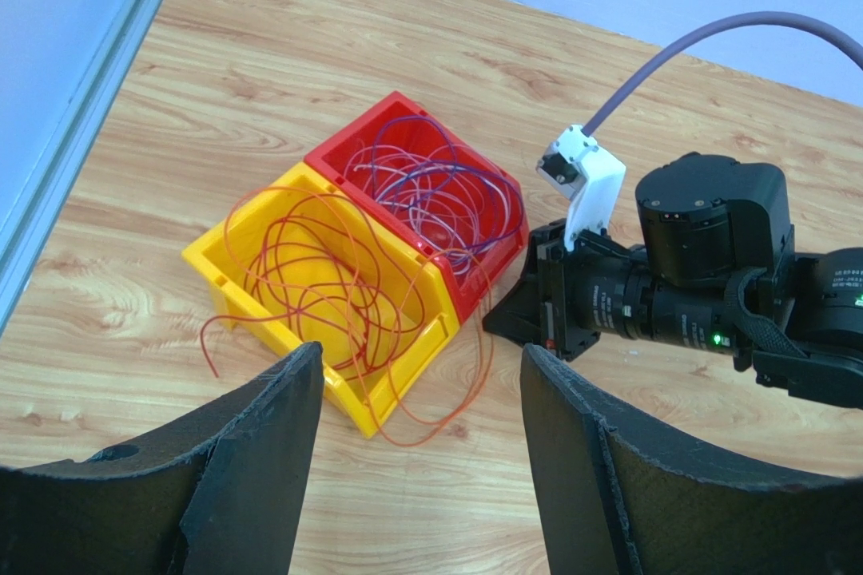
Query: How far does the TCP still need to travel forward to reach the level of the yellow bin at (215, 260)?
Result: about 169 mm
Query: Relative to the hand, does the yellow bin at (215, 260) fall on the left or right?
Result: left
